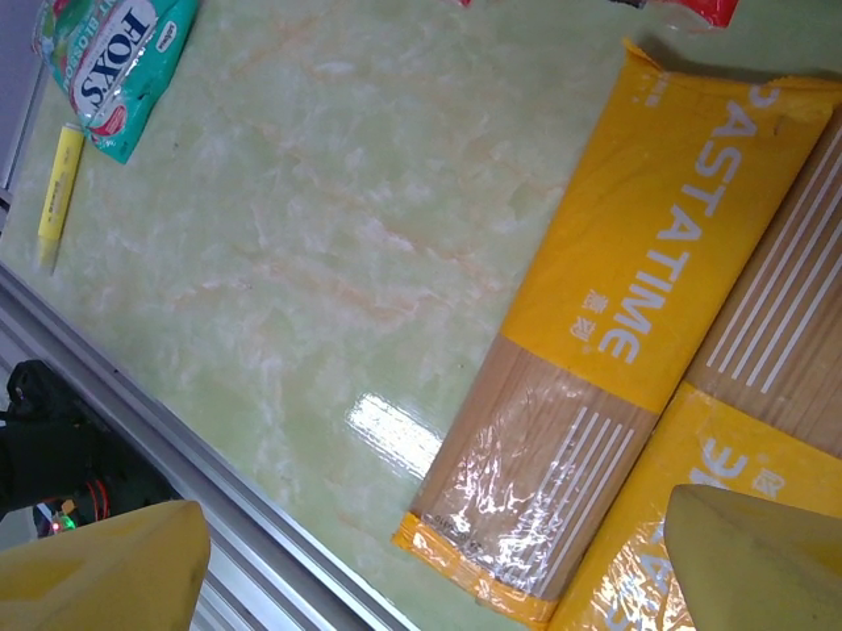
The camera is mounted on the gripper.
Would rotating the camera to the left push the spaghetti package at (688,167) further from the centre of view? Yes
If something struck the spaghetti package on its right as seen in the photo, would the spaghetti package move toward the middle or the edge of the frame? The middle
